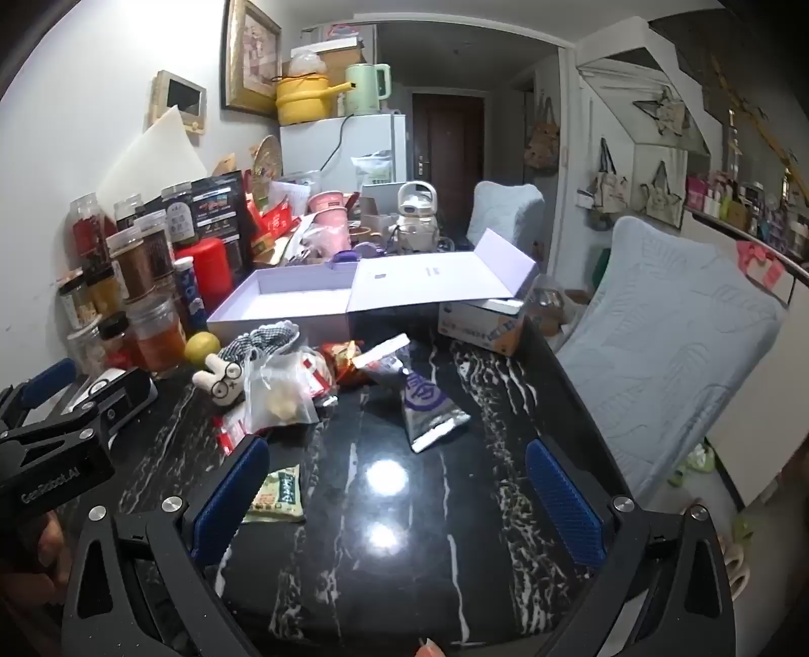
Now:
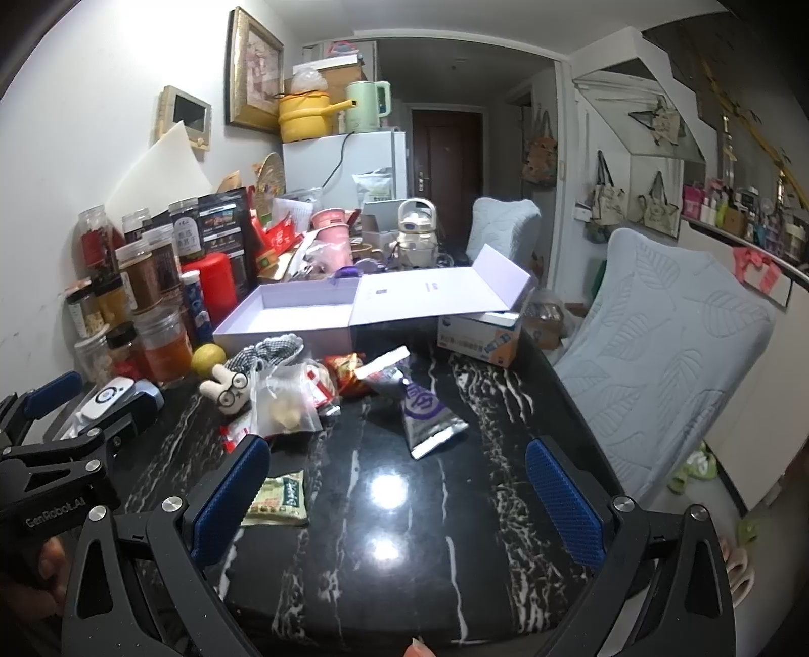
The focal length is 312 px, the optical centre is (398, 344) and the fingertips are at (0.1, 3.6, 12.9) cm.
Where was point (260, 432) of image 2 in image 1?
[255, 426]
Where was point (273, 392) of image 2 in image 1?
[268, 383]
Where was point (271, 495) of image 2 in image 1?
[267, 490]
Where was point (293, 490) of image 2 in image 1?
[289, 485]
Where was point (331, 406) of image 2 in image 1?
[328, 396]
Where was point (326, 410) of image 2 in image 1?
[323, 401]
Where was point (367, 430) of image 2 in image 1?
[366, 421]
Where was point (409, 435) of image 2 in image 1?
[410, 427]
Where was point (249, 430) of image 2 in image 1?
[243, 422]
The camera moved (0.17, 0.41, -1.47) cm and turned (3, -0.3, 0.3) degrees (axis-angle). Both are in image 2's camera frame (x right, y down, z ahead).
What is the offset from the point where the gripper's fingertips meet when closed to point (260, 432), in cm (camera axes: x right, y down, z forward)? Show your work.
Match in image 1: (255, 426)
Lens distortion: too large to triangulate
Estimated depth ≈ 28.5 cm
Right of the camera ≈ -13.9 cm
Down from the camera ≈ 8.9 cm
Offset = (right, down, depth) − fingertips = (-13.9, 8.9, 28.5) − (0.1, 3.6, 12.9) = (-14.0, 5.3, 15.6) cm
Between the fingers? no
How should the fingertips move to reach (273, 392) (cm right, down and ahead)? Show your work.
Match in image 1: (268, 383)
Lens distortion: small
Without the rotation = (268, 383) rotated by (-3, 0.3, -0.3) degrees = (269, 400)
Parallax in y = 400 − 392 = 8 px, too small to triangulate
Estimated depth ≈ 29.9 cm
Right of the camera ≈ -12.7 cm
Down from the camera ≈ 4.9 cm
Offset = (right, down, depth) − fingertips = (-12.7, 4.9, 29.9) − (0.1, 3.6, 12.9) = (-12.8, 1.3, 17.0) cm
Between the fingers? no
